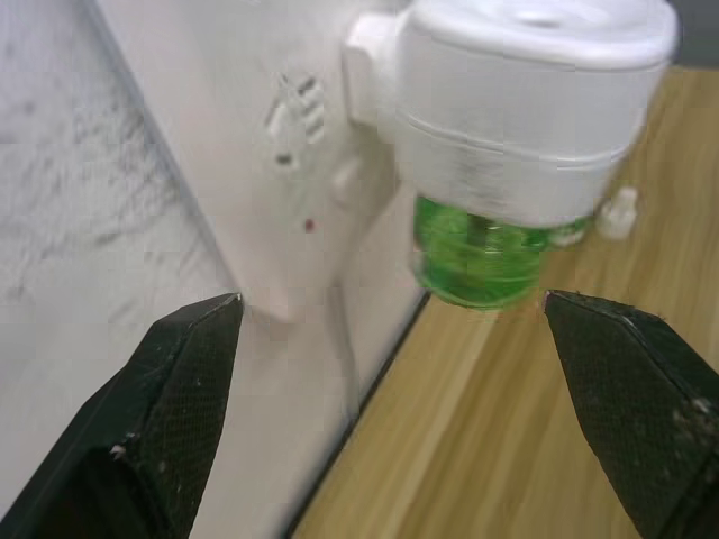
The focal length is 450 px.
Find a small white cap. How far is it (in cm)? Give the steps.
Location: (618, 213)
Edges: (610, 238), (627, 187)
Apparent size = sqrt((627 - 610)^2 + (238 - 187)^2) = 54 px
Actual size: about 4.4 cm
Distance = focal length * actual size / apparent size = 450 * 4.4 / 54 = 36.7 cm
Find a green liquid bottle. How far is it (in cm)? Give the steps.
Location: (480, 263)
Edges: (414, 244), (537, 277)
Apparent size = sqrt((537 - 414)^2 + (277 - 244)^2) = 127 px
Actual size: about 4.0 cm
Distance = focal length * actual size / apparent size = 450 * 4.0 / 127 = 14.2 cm
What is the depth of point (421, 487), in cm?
27.2
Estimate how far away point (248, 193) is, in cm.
11.3
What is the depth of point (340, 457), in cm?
29.0
